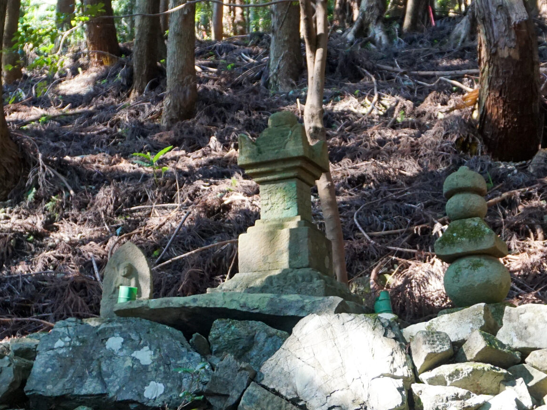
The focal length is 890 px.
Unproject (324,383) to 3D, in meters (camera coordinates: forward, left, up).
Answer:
(4.50, -0.26, -0.90)

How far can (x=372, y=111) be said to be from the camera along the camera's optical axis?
37.1ft

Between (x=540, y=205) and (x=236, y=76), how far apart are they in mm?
5544

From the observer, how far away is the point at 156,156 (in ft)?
32.8

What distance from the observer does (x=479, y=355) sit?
464 centimetres

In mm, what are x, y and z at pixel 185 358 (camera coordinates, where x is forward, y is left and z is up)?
(4856, 475, -834)

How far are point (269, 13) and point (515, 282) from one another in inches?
489

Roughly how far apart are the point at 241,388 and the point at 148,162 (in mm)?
5748

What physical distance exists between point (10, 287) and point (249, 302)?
3782 millimetres

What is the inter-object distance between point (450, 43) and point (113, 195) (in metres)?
7.02

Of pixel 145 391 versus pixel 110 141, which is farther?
pixel 110 141

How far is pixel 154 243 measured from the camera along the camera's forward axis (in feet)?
28.0

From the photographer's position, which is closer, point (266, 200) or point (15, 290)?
point (266, 200)

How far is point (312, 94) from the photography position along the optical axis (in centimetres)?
640

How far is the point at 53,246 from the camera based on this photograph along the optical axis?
28.5 ft

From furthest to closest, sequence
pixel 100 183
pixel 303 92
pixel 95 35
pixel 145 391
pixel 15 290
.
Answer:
pixel 95 35, pixel 303 92, pixel 100 183, pixel 15 290, pixel 145 391

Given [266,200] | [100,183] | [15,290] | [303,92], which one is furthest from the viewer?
[303,92]

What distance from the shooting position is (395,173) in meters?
9.54

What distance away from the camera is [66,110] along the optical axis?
12.7 metres

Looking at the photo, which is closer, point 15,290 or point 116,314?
point 116,314

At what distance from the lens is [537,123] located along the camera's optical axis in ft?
31.4

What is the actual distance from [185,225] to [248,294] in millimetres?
3716

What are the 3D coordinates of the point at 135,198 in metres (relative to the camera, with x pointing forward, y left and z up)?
(9.48, 1.47, 0.07)
